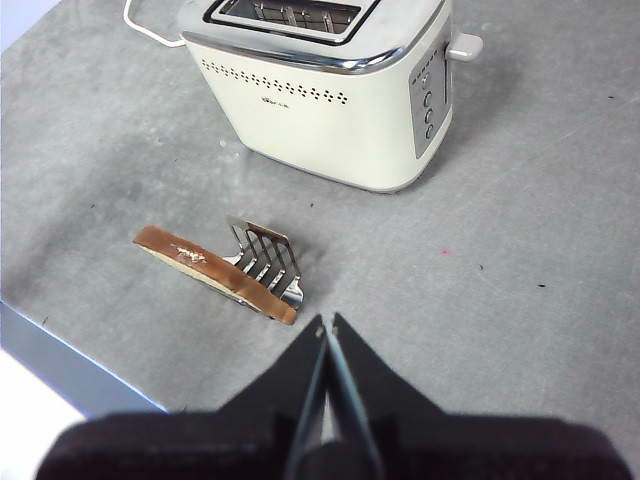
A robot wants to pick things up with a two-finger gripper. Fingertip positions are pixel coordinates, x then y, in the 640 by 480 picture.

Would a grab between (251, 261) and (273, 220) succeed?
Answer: Yes

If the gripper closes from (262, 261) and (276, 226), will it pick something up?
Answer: Yes

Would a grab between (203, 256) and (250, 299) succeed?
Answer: No

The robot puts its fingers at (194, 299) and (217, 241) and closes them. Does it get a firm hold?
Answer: Yes

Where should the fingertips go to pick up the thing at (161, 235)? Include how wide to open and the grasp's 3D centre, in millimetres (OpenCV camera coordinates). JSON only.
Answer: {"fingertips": [[188, 290], [210, 243]], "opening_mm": 43, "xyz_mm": [-101, 22, 357]}

